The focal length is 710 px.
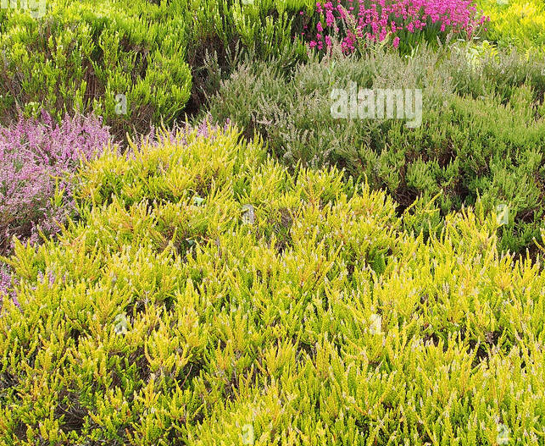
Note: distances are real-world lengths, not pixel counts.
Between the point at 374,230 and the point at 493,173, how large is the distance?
0.82m

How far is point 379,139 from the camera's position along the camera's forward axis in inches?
166

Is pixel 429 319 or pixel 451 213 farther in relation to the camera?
pixel 451 213

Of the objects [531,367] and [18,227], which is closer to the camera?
[531,367]

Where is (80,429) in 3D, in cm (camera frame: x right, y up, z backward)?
(-72, -78, -297)

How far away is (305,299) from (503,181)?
1321mm

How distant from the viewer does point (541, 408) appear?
7.86ft

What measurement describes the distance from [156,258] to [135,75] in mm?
2131

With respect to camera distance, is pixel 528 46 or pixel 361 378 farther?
pixel 528 46

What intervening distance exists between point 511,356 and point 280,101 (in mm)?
2700

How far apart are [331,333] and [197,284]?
0.76 m

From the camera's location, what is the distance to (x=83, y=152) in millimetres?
4151

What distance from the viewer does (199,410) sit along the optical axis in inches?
112

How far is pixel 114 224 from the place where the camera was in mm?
3602

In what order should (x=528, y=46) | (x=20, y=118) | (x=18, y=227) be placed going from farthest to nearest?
1. (x=528, y=46)
2. (x=20, y=118)
3. (x=18, y=227)

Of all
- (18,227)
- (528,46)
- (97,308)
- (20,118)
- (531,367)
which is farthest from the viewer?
(528,46)

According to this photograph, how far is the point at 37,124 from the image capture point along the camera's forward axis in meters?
4.67

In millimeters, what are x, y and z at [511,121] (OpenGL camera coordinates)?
(1416, 598, -4026)

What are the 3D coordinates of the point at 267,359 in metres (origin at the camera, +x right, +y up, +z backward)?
(-0.01, -0.51, -2.80)

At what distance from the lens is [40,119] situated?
487 cm

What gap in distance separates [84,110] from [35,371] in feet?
8.15

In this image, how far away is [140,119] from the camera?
197 inches

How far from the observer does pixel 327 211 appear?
3708 mm
